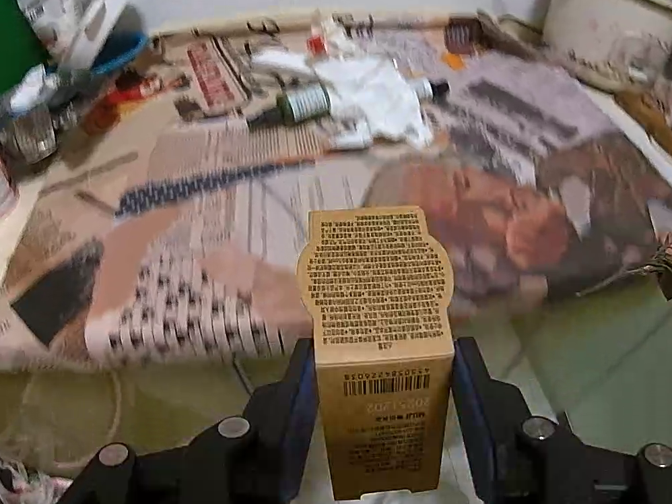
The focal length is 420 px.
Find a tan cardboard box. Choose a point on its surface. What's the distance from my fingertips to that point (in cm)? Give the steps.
Where the fingertips would meet: at (386, 354), depth ≈ 13.1 cm
Tan cardboard box: at (377, 317), depth ≈ 11.4 cm
Forward = object depth − fingertip depth = 11.4 − 13.1 = -1.7 cm
Right of the fingertips ≈ -0.3 cm
Down from the fingertips ≈ -1.5 cm
Straight-line distance = √(forward² + right² + down²) = √((-1.7)² + (-0.3)² + (-1.5)²) = 2.3 cm
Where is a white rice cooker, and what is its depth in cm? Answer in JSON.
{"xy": [616, 7], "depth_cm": 49.6}
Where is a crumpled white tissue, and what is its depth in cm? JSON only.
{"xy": [380, 95], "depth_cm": 45.8}
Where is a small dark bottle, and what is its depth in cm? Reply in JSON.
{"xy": [306, 105], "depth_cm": 42.2}
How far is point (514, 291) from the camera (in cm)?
32.4
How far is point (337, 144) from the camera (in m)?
0.423
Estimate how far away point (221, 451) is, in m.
0.069
